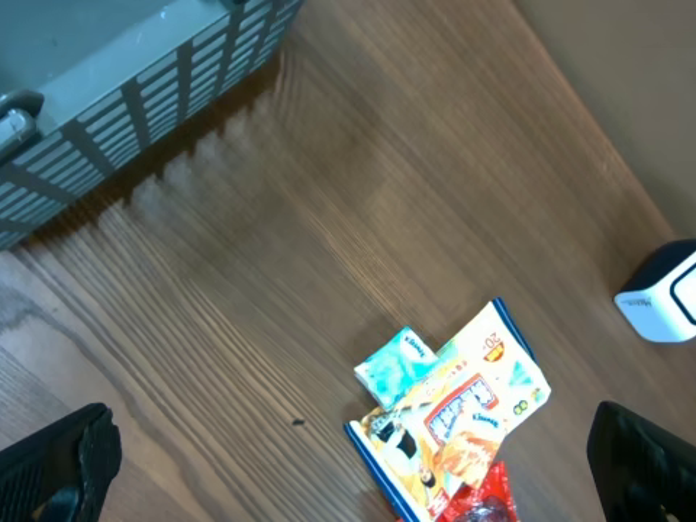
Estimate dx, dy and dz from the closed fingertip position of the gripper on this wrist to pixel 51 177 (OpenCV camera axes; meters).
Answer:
(-0.168, -0.081, 0.172)

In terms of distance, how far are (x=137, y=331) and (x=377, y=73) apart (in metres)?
0.364

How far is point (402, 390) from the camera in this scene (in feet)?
1.565

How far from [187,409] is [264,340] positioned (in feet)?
0.315

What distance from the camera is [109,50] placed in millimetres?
186

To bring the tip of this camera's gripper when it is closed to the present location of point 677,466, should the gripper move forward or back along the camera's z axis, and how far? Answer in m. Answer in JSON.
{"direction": "back", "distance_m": 0.026}

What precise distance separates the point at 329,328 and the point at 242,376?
3.88 inches

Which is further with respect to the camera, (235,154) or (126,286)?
(235,154)

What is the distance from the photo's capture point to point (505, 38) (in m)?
0.567

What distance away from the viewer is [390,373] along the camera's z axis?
18.60 inches

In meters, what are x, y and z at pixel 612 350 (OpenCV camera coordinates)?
(0.338, 0.114, 0.593)

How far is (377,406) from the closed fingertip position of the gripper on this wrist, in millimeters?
410

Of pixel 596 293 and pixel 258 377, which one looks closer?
pixel 258 377

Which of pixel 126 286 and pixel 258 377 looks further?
pixel 258 377

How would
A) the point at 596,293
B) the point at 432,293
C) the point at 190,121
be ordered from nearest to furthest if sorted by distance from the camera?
the point at 190,121 → the point at 432,293 → the point at 596,293

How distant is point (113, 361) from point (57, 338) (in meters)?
0.052

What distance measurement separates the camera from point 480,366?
50.5 centimetres

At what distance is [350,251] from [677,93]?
0.407 metres

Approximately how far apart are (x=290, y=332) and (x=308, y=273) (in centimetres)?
6.3

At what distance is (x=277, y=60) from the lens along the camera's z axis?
1.596ft

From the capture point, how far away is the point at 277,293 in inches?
18.75

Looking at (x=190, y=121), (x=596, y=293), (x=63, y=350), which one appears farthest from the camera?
(x=596, y=293)

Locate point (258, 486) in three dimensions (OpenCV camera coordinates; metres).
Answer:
(-0.088, 0.222, 0.463)

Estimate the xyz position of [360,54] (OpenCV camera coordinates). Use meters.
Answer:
(0.013, -0.226, 0.514)

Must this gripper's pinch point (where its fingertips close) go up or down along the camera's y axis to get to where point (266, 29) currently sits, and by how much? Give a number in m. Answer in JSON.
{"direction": "up", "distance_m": 0.188}

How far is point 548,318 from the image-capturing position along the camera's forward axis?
0.567 m

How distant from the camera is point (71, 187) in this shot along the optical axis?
1.102ft
